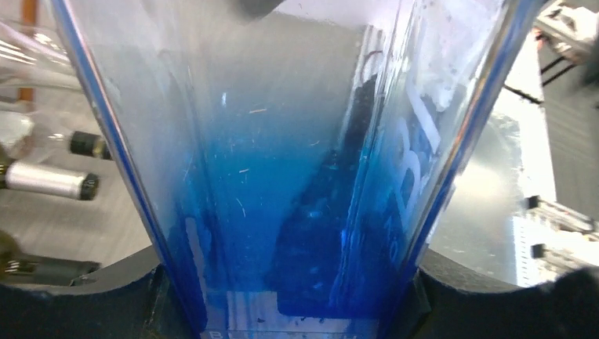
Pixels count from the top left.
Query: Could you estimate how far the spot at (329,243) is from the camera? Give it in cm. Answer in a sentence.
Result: Judging by eye, the spot at (329,243) is 7.4 centimeters from the camera.
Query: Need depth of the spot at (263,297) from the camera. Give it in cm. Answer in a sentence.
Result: The photo places the spot at (263,297) at a depth of 8.4 centimeters.
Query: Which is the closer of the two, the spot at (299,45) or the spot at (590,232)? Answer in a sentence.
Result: Looking at the spot at (299,45) and the spot at (590,232), what sits nearer the lens is the spot at (299,45).
